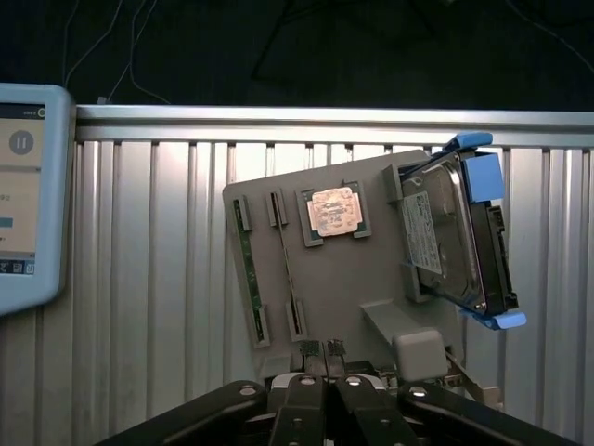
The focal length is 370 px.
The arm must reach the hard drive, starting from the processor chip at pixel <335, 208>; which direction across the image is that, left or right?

right

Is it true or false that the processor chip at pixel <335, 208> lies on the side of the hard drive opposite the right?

true

